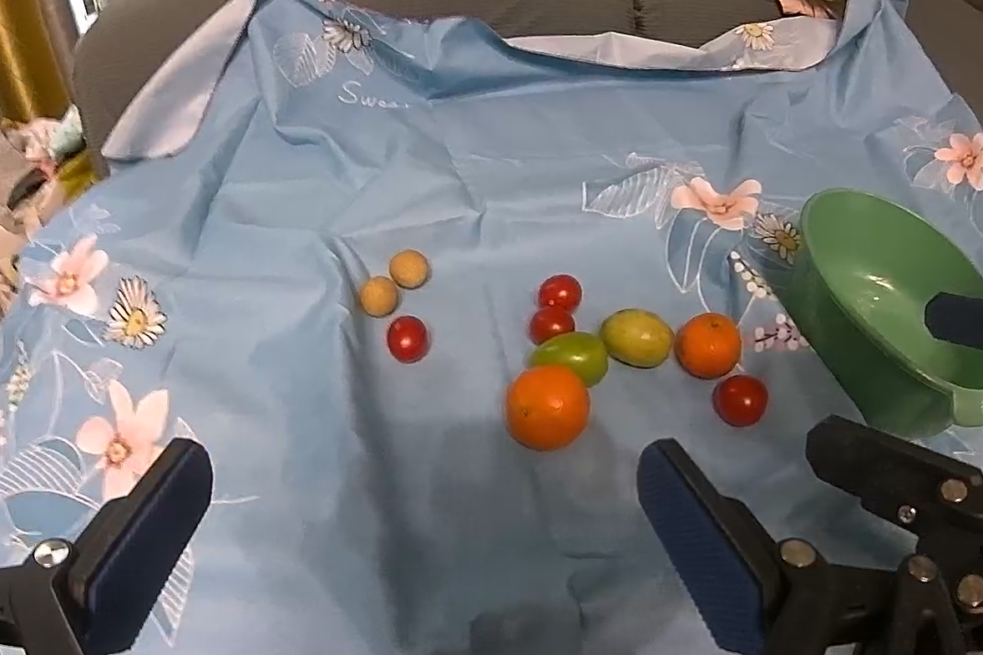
the bigger orange near column 547, row 406 est. width (mm):
44
the yellow-green fruit near column 635, row 337 distance from lens (mm):
288
